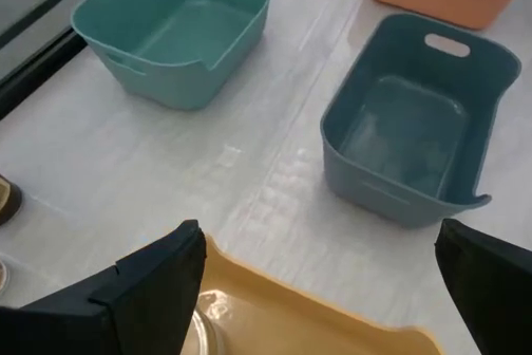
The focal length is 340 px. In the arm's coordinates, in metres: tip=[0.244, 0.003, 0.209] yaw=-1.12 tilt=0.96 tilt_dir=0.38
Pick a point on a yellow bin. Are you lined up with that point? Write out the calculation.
Yellow bin: pixel (297, 313)
Spot straight below the gripper: (278, 343)
Gap right in the image ≈ 0.013 m
Gap up in the image ≈ 0.020 m
Image right, in the arm's axes = (cos(yaw), sin(yaw)) = (cos(-1.12), sin(-1.12)) = (0.436, -0.900)
Image up, in the arm's axes = (-sin(yaw), cos(yaw)) = (0.900, 0.436)
Move = gap right × image right + gap up × image up = 0.013 × (0.436, -0.900) + 0.020 × (0.900, 0.436) = (0.024, -0.003) m
Target = tip + move = (0.244, 0.003) + (0.024, -0.003) = (0.268, 0.000) m
Distance to move = √(0.024² + (-0.003)²) = 0.024 m
Lined up (within 0.02 m)? 0.024 ≥ 0.02, so no
